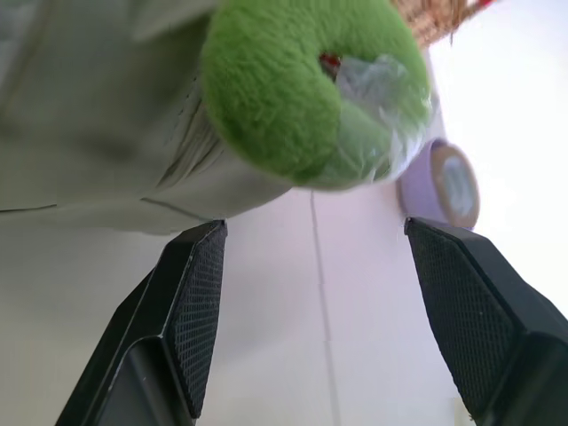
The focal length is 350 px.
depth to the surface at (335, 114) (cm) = 7
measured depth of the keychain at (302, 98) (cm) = 7
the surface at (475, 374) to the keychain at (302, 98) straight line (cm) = 6
